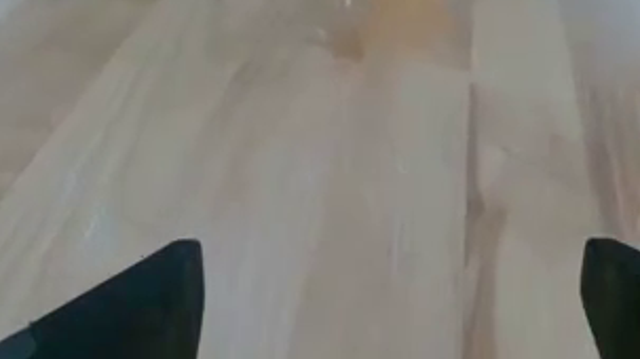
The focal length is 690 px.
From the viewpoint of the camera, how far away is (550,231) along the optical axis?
0.756 ft

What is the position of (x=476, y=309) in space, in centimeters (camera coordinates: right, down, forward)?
(4.6, 3.8, 20.2)

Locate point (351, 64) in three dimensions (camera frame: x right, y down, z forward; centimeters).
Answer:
(1.3, -4.8, 28.3)

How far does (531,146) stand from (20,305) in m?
0.185

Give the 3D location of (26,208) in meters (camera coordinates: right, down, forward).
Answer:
(-0.086, 0.008, 0.203)

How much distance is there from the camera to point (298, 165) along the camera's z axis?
235mm

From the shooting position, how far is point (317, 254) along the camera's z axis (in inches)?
8.20

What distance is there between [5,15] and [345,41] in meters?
0.138

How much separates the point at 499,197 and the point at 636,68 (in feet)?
0.429

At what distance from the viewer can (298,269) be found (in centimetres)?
20.3

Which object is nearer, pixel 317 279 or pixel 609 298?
pixel 609 298

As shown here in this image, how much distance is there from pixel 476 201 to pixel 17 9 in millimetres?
195

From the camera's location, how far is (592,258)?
10.5cm

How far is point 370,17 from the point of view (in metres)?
0.312

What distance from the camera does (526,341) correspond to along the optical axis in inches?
7.75

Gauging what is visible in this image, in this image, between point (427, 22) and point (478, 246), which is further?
point (427, 22)

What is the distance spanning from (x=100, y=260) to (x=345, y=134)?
0.325 ft

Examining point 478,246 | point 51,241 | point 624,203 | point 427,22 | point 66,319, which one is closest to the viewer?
point 66,319

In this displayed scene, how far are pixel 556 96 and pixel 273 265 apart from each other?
0.516ft

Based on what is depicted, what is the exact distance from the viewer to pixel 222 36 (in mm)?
282

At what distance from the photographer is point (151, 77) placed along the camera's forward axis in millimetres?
257

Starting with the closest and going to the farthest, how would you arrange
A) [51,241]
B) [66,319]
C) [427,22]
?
[66,319], [51,241], [427,22]
